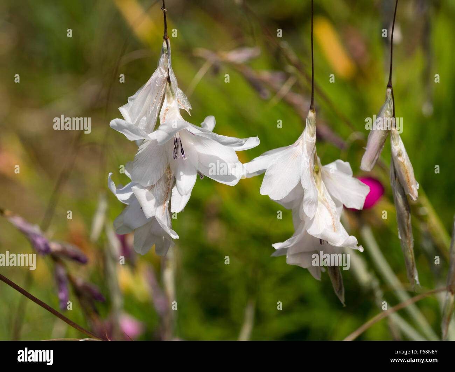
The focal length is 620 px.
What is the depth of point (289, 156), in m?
0.188
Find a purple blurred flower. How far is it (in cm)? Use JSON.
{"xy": [62, 285], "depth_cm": 23.2}
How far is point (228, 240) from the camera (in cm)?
38.9
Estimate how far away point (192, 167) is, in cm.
19.2
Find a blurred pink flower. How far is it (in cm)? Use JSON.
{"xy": [373, 191], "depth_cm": 26.6}
